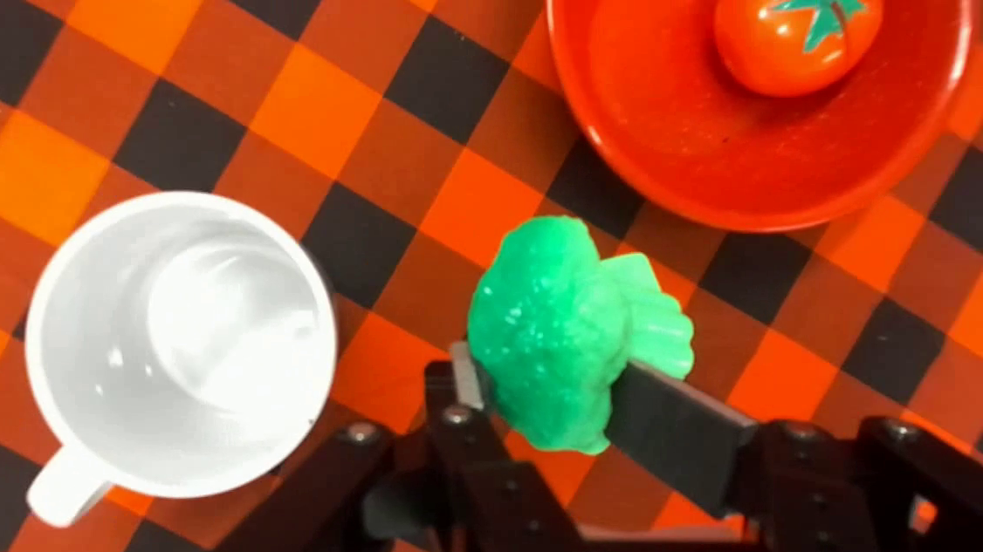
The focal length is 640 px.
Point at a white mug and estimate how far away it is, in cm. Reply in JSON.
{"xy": [181, 350], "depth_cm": 27.2}
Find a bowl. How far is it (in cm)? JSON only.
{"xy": [725, 180], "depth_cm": 27.9}
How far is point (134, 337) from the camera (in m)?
0.25
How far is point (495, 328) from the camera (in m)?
0.16
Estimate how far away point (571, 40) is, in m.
0.24
